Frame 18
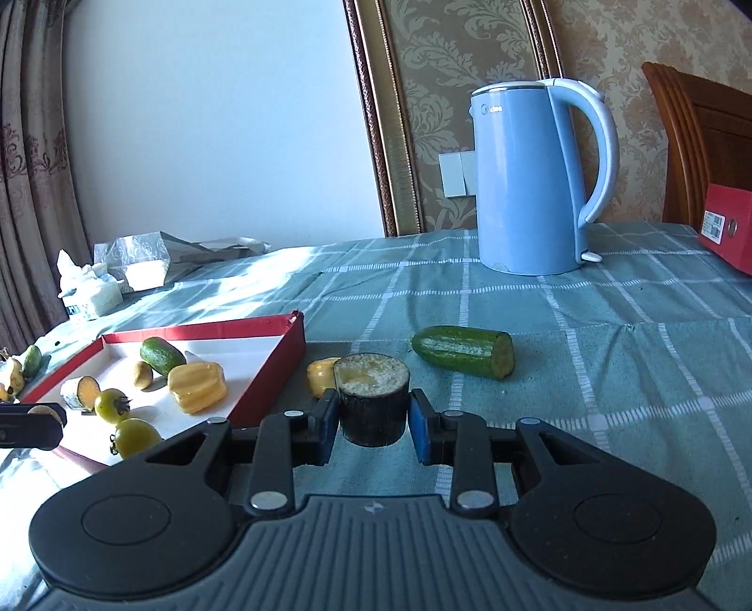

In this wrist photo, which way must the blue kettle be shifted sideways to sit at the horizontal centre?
left

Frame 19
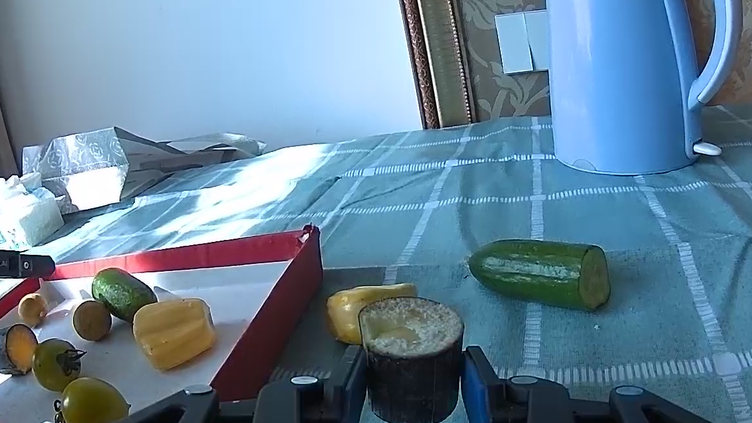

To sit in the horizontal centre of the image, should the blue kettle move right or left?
left

